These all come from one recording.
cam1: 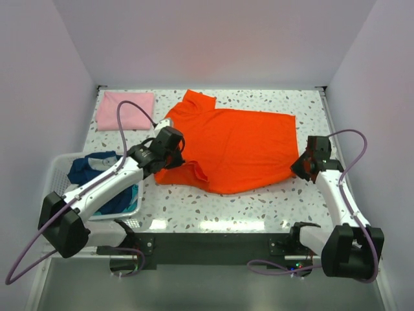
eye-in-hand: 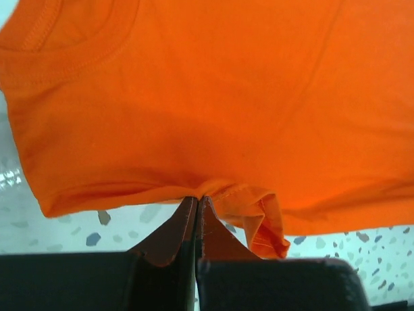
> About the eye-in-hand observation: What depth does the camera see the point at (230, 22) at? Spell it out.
twenty-seven centimetres
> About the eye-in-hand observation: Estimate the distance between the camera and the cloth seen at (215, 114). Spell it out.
twenty-eight centimetres
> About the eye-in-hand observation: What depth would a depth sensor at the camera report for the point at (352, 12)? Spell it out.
thirty-one centimetres
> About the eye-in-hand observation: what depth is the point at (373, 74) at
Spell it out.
thirty-four centimetres
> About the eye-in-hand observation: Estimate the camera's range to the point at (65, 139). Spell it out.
twenty-four centimetres
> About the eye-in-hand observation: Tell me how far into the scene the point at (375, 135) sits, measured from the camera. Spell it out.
thirty-six centimetres
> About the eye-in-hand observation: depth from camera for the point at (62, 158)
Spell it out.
twenty-four centimetres
